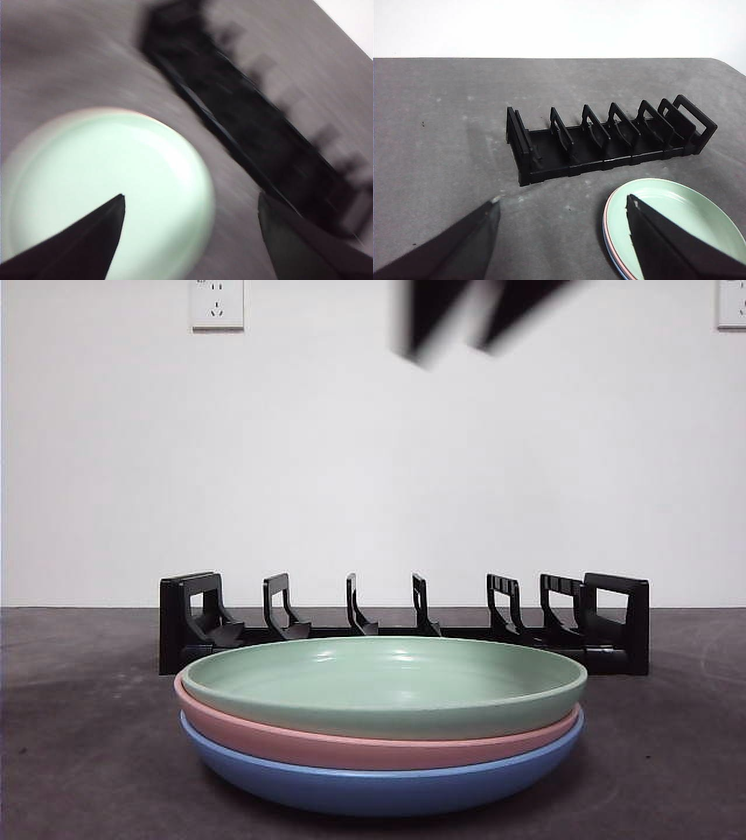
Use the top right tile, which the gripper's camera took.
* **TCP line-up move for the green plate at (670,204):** 18.2 cm right, 19.1 cm down.
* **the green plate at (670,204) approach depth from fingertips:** 28.3 cm.
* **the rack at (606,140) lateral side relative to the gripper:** Right.
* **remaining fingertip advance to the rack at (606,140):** 32.5 cm.
